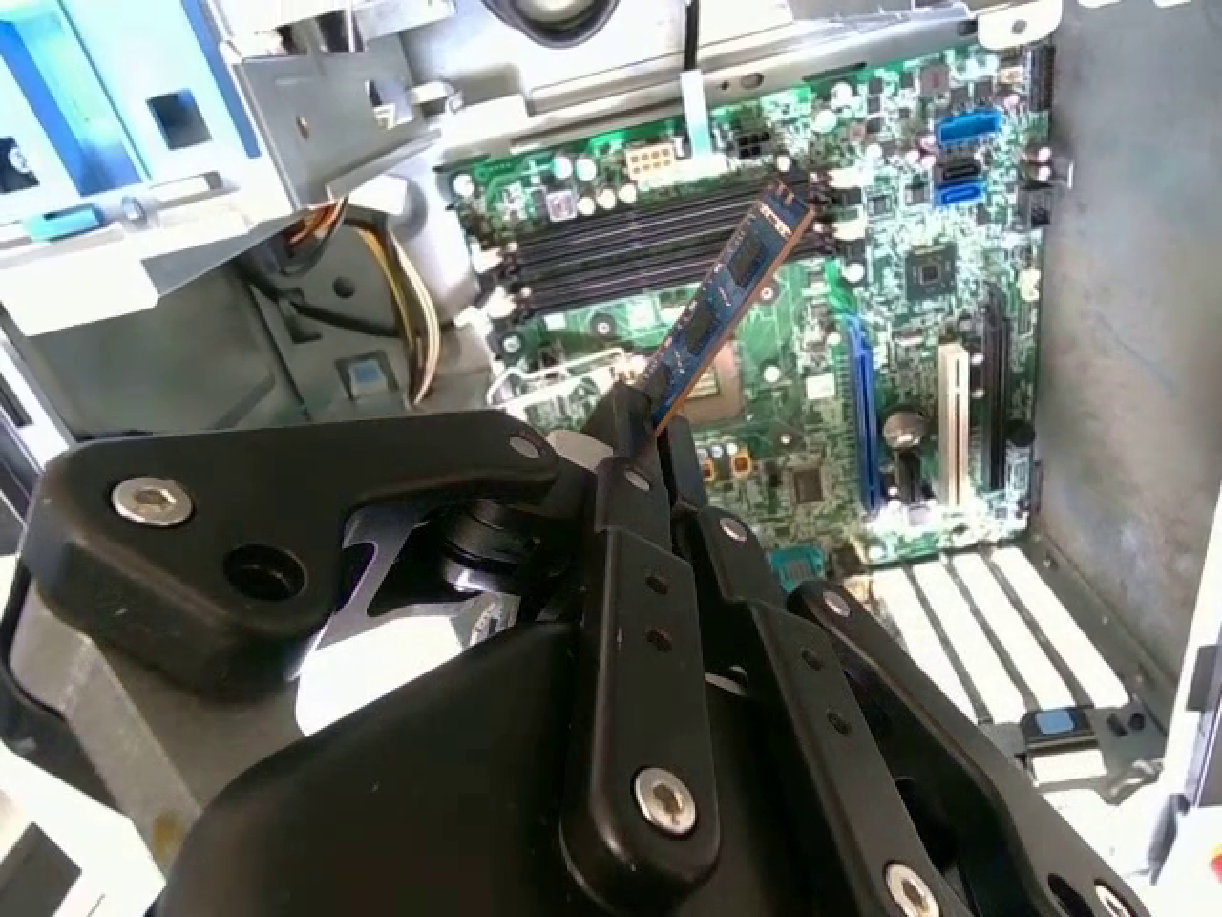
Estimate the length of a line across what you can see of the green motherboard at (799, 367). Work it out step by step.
True size ≈ 23.3 cm
Edge pixels: (745, 104), (842, 573)
Size in pixels = √((842 − 745)² + (573 − 104)²) = 479 px
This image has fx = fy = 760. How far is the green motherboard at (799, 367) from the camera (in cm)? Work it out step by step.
Depth = focal length × true size ÷ size in pixels = 760 × 23.3 ÷ 479 = 37.0 cm
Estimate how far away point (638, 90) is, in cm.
30.8
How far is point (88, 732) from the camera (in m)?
0.067
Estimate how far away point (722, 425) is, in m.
0.370
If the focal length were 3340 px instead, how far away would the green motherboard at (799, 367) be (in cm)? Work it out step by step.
Depth = focal length × true size ÷ size in pixels = 3340 × 23.3 ÷ 479 = 162.5 cm
